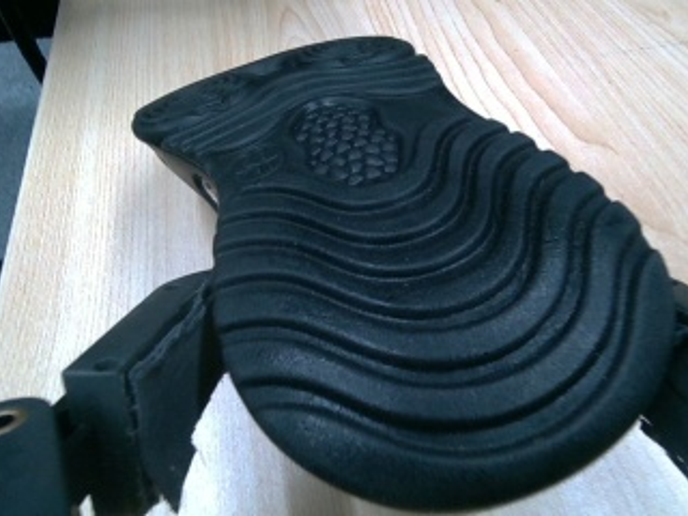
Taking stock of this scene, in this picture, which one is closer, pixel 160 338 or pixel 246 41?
pixel 160 338

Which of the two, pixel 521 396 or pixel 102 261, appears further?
pixel 102 261

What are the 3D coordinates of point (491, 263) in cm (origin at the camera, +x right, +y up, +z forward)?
(2.4, -0.1, 7.3)

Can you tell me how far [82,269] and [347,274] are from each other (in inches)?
5.58

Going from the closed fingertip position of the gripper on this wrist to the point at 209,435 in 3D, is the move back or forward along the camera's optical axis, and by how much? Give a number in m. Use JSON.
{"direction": "forward", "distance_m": 0.031}

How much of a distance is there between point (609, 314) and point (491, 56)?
21.9 cm

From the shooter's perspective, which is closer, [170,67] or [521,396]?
[521,396]

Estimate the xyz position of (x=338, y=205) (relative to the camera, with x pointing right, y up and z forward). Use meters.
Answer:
(-0.001, 0.009, 0.083)

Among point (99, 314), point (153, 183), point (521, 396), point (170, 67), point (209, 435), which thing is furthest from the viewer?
point (170, 67)

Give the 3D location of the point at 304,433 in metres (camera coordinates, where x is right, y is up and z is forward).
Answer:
(-0.005, -0.024, 0.065)

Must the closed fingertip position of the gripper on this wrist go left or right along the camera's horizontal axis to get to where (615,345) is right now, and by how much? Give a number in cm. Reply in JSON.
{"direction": "right", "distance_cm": 2.5}

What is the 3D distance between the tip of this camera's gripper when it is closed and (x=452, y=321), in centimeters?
4.2

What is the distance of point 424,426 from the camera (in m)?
0.063

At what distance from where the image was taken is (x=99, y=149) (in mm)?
215

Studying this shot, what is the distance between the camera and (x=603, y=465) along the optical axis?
133 mm

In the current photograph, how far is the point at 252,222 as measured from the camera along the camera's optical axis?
8.4 centimetres

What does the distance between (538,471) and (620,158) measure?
0.621 feet

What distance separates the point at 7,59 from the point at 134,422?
1717 mm

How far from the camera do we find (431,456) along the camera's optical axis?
62 mm

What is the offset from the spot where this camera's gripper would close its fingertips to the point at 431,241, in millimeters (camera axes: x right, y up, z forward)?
(-1, 9, -35)

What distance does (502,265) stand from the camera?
7.3cm

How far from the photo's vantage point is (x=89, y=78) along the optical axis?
0.245m

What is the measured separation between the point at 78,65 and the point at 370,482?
0.889 ft

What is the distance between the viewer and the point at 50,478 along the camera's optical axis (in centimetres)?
5.2

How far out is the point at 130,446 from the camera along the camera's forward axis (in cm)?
6.4

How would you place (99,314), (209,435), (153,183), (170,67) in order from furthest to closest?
(170,67) > (153,183) > (99,314) > (209,435)

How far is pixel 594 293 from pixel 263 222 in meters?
0.056
